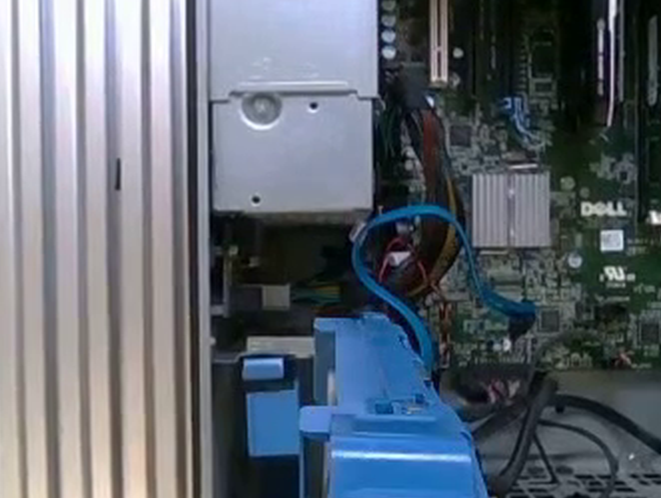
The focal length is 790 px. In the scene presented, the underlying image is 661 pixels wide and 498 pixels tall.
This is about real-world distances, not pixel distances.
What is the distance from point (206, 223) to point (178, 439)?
211mm

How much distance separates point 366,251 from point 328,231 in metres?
0.041

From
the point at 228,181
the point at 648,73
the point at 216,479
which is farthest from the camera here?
the point at 648,73

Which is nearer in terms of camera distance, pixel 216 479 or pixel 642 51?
pixel 216 479

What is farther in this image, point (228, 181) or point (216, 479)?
point (216, 479)

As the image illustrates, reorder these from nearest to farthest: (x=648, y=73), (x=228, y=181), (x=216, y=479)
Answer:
(x=228, y=181) < (x=216, y=479) < (x=648, y=73)

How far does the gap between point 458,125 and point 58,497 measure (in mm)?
322

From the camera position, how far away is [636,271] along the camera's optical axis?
458 mm

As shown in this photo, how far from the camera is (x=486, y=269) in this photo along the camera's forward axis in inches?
17.89

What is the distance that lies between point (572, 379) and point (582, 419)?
0.025 meters

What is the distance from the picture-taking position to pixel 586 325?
18.00 inches

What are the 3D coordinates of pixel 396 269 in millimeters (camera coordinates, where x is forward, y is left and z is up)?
(409, -34, -11)

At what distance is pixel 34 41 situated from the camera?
0.474 m

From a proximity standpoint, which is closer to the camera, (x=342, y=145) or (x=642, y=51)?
(x=342, y=145)

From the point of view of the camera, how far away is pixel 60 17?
0.475m

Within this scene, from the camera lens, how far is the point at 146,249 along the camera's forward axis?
47.3 cm

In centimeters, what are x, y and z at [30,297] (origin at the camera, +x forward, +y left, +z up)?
(46.7, 17.9, -2.9)

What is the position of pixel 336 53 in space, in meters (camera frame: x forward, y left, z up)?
(0.311, -0.002, 0.075)

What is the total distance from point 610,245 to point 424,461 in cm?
38.1

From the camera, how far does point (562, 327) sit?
0.457m

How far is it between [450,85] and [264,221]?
0.506 ft

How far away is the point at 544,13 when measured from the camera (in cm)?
45.8

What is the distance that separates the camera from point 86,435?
0.467 meters
